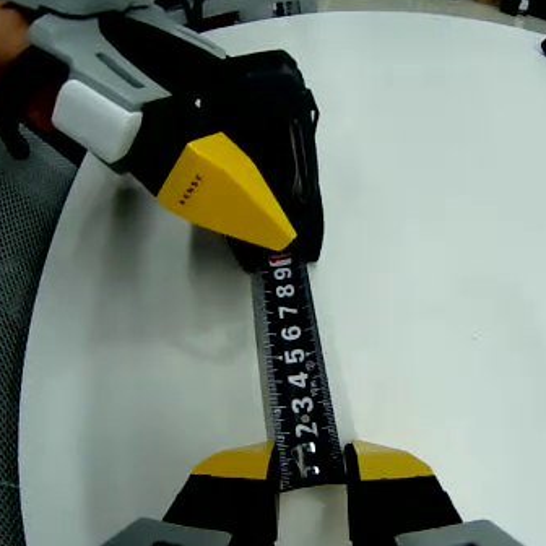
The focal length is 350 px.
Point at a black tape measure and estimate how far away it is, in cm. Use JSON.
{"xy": [298, 398], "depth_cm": 12.2}
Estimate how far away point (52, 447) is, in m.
0.13
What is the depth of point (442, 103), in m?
0.24
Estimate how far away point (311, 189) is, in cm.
13.5
